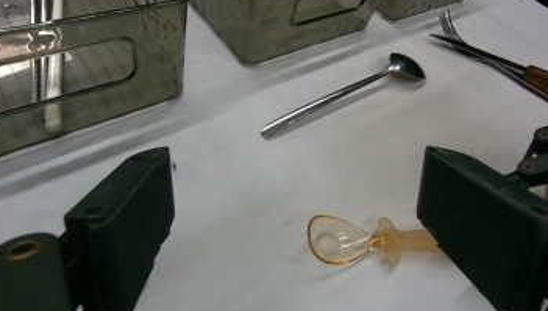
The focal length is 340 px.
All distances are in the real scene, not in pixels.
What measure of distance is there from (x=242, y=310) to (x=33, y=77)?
7.49 inches

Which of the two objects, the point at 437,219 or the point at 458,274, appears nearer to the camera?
the point at 437,219

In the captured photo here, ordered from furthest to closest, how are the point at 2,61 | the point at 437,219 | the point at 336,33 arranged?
the point at 336,33, the point at 2,61, the point at 437,219

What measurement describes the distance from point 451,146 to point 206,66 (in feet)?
0.662

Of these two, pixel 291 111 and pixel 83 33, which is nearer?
pixel 83 33

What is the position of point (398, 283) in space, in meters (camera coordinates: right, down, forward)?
(0.071, 0.072, 0.195)

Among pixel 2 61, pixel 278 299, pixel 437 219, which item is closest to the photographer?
pixel 437 219

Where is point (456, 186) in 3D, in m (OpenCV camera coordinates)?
(0.038, 0.007, 0.072)

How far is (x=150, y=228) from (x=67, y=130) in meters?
0.148

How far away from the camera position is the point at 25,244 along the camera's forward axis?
0.209 feet

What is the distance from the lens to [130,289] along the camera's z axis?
0.072 m

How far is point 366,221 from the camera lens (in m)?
0.212

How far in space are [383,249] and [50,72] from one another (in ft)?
0.758

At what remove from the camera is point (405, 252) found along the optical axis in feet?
0.677

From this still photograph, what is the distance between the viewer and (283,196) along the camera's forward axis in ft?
0.688

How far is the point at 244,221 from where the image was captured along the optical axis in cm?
19.5

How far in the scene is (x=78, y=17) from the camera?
147 mm

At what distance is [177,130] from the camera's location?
219mm

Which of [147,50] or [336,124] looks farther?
[336,124]

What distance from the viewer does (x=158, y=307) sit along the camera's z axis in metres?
0.161

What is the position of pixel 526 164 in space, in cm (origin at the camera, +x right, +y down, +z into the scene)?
(14.5, 0.5, 19.5)

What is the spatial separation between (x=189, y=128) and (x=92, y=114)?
5.7 centimetres

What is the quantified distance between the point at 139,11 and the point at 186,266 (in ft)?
0.423
